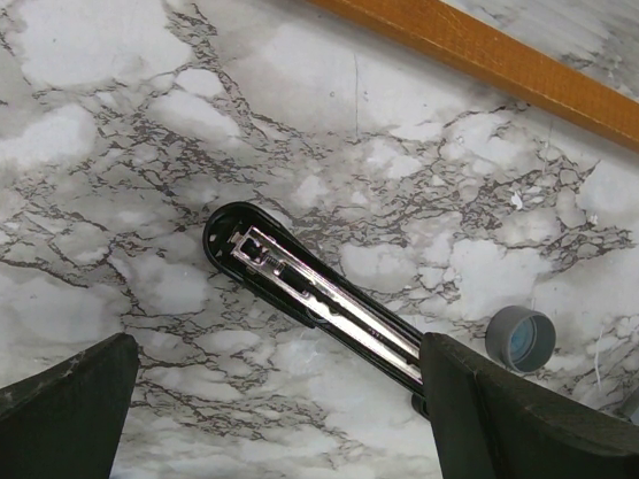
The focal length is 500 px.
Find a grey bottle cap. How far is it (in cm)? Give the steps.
Pixel: (521, 333)
Endpoints: (487, 328), (553, 350)
Size in the image = √((553 - 487)² + (350 - 328)²) = 70 px
Real size ≈ 3.7 cm
Depth = focal length · real size / size in the image = 500 · 3.7 / 70 = 26.4 cm
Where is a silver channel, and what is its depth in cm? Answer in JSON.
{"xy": [277, 257], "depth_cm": 19.8}
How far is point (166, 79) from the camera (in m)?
0.188
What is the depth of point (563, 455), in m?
0.073
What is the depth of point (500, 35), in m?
0.208
